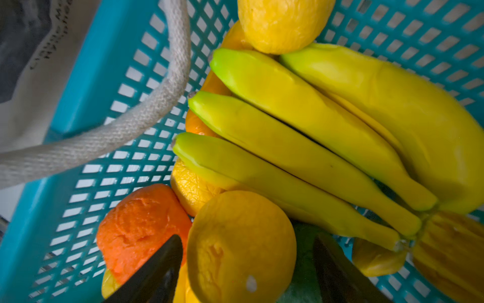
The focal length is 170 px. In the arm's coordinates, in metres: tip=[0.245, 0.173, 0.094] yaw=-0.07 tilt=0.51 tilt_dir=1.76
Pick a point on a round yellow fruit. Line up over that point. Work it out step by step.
Round yellow fruit: at (241, 257)
Where the gripper would land: (246, 244)
Offset right in the image ≈ 0.001 m
Offset up in the image ≈ 0.004 m
Image right, in the arm's axes = (cos(yaw), sin(yaw)) = (cos(-0.07), sin(-0.07)) = (0.998, -0.070)
Image up, in the arm's axes = (-sin(yaw), cos(yaw)) = (0.070, 0.998)
Move = offset right * image right + offset up * image up = 0.001 * (0.998, -0.070) + 0.004 * (0.070, 0.998) = (0.001, 0.004) m
New position = tip + move = (0.245, 0.173) + (0.001, 0.004) = (0.246, 0.177) m
Distance to move = sqrt(0.001^2 + 0.004^2) = 0.004 m
Lined up before the move (within 0.02 m)? 0.004 < 0.02, so yes
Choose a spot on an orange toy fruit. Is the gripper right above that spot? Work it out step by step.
Orange toy fruit: at (136, 225)
Where the gripper would land: (246, 244)
Offset right in the image ≈ -0.071 m
Offset up in the image ≈ 0.004 m
Image right, in the arm's axes = (cos(yaw), sin(yaw)) = (cos(-0.07), sin(-0.07)) = (0.998, -0.070)
Image up, in the arm's axes = (-sin(yaw), cos(yaw)) = (0.070, 0.998)
Move = offset right * image right + offset up * image up = -0.071 * (0.998, -0.070) + 0.004 * (0.070, 0.998) = (-0.071, 0.009) m
New position = tip + move = (0.245, 0.173) + (-0.071, 0.009) = (0.174, 0.182) m
Distance to move = sqrt((-0.071)^2 + 0.009^2) = 0.072 m
Lined up (within 0.02 m)? 0.072 >= 0.02, so no
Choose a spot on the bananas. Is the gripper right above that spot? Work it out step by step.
Bananas: at (288, 146)
Where the gripper would land: (246, 244)
Offset right in the image ≈ 0.026 m
Offset up in the image ≈ 0.051 m
Image right, in the arm's axes = (cos(yaw), sin(yaw)) = (cos(-0.07), sin(-0.07)) = (0.998, -0.070)
Image up, in the arm's axes = (-sin(yaw), cos(yaw)) = (0.070, 0.998)
Move = offset right * image right + offset up * image up = 0.026 * (0.998, -0.070) + 0.051 * (0.070, 0.998) = (0.030, 0.049) m
New position = tip + move = (0.245, 0.173) + (0.030, 0.049) = (0.275, 0.222) m
Distance to move = sqrt(0.030^2 + 0.049^2) = 0.057 m
Lined up (within 0.02 m)? 0.057 >= 0.02, so no
